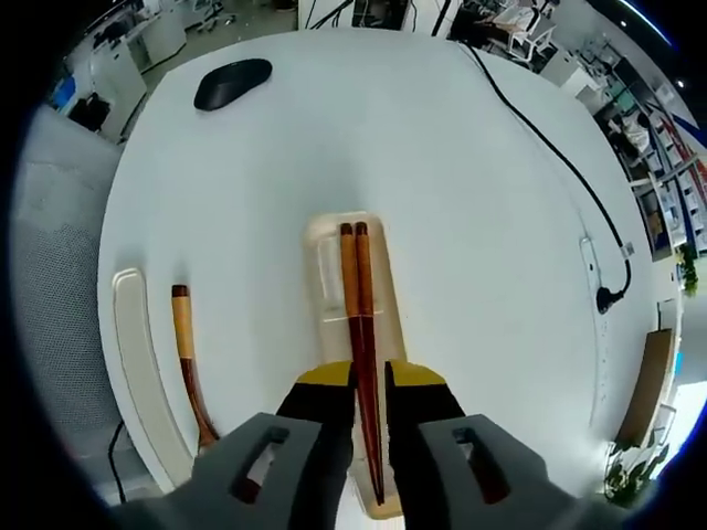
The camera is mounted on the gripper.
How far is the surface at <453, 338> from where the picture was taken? Approximately 16.1 cm.
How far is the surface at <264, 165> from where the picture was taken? Approximately 17.6 cm.
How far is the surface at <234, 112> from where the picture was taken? Approximately 18.8 cm.
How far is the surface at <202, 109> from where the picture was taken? Approximately 18.0 cm.
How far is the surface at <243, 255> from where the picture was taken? Approximately 15.6 cm.
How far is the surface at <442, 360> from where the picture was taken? Approximately 15.6 cm.
